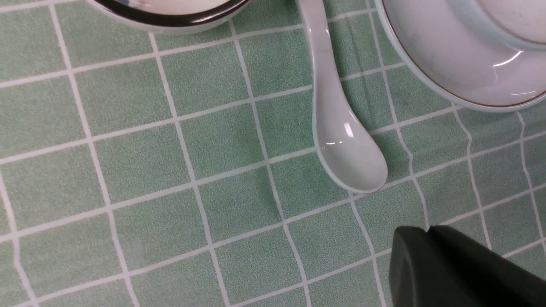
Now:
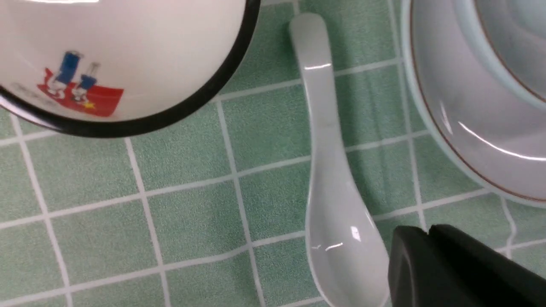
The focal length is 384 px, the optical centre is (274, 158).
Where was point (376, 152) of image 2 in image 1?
[360, 80]
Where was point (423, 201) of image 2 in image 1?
[398, 120]
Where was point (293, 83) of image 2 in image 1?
[292, 28]
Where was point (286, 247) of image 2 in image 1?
[297, 163]
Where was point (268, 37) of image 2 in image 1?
out of view
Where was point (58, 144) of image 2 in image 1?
[102, 75]
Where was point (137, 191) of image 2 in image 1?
[171, 116]
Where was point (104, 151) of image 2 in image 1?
[142, 81]
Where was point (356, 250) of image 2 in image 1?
[355, 156]
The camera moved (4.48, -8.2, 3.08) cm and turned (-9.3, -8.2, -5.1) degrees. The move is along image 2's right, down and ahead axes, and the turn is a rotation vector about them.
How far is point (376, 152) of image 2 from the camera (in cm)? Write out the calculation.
Same point in image 1: (360, 80)
Lens distortion: small
Without the rotation = (360, 80) rotated by (9.3, 8.2, 5.1) degrees = (436, 18)
Shift in y = 18 - 152 = -134 px
Pixels from centre = 18 - 158 = -140 px
Depth = (focal length * move down - pixels from centre * move ahead) / shift = (384 * (-8.2) - (-140) * 3.08) / (-134) = (-3148.8 - (-431.2)) / (-134) = -2717.6 / (-134) = 20.3 cm
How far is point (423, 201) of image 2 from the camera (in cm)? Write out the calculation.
Same point in image 1: (398, 120)
Lens distortion: small
Without the rotation = (398, 120) rotated by (9.3, 8.2, 5.1) degrees = (473, 66)
Shift in y = 66 - 201 = -135 px
Pixels from centre = 66 - 158 = -92 px
Depth = (focal length * move down - pixels from centre * move ahead) / shift = (384 * (-8.2) - (-92) * 3.08) / (-135) = (-3148.8 - (-283.36)) / (-135) = -2865.44 / (-135) = 21.2 cm
